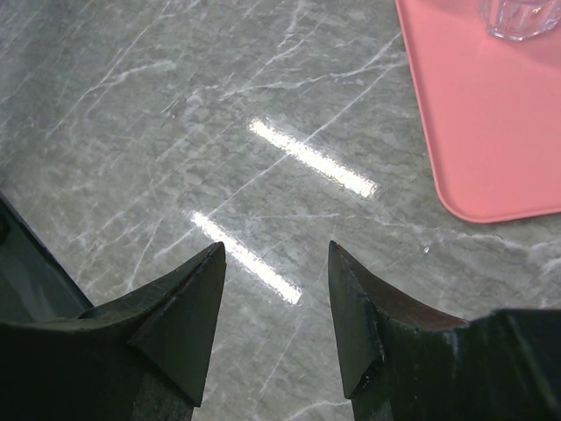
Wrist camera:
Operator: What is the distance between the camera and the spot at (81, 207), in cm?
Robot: roughly 46.8 cm
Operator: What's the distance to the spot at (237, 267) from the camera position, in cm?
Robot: roughly 36.2 cm
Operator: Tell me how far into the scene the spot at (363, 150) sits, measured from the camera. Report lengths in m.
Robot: roughly 0.330 m
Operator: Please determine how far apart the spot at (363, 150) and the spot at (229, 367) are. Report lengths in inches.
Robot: roughly 10.0 in
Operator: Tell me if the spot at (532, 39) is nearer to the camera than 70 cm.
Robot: yes
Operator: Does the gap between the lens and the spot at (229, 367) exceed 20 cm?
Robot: yes
